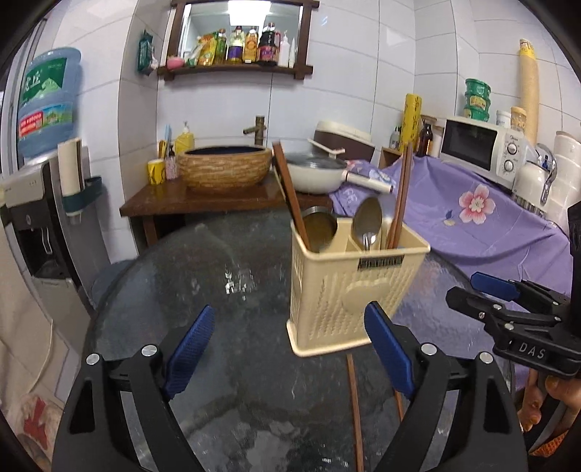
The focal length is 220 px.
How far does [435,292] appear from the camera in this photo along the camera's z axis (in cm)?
37.6

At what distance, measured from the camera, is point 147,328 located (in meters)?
0.261

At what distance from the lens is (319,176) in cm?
75.0

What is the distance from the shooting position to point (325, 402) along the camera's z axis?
0.203m

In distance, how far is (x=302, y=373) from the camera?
236 millimetres

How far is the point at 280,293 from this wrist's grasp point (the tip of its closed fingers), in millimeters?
237

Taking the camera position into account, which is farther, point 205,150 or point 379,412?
point 205,150

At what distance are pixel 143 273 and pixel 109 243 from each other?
0.626 m

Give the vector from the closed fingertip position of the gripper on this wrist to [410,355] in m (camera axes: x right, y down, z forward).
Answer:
(0.046, 0.008, -0.062)

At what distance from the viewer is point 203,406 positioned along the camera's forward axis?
18.3 centimetres

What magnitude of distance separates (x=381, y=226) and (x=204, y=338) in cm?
22.4

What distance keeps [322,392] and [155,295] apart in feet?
0.975

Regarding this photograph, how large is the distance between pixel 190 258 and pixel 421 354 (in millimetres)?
439

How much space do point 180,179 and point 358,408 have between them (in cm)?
105.6

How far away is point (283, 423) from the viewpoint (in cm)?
17.8

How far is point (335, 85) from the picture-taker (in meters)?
0.962

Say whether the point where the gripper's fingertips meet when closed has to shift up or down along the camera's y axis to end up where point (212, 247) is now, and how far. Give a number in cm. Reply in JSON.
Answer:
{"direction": "up", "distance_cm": 2.8}

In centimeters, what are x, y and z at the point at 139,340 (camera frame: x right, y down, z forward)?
(-21.2, 13.5, 23.8)

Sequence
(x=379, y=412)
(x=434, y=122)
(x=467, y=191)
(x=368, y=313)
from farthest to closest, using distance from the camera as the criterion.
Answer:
(x=434, y=122)
(x=467, y=191)
(x=379, y=412)
(x=368, y=313)

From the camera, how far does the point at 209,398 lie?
0.635 feet

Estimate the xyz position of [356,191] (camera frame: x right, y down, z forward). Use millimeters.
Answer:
(251, -198, 804)

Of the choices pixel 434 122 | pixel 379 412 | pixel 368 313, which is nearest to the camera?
pixel 368 313

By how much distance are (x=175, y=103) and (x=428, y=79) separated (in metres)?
1.429

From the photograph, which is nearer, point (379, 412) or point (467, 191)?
point (379, 412)

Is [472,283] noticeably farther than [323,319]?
No

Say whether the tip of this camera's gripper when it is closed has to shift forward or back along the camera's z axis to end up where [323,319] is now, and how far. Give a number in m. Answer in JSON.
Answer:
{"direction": "forward", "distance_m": 0.096}

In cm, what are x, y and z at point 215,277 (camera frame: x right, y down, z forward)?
(-13.3, 6.0, 37.9)
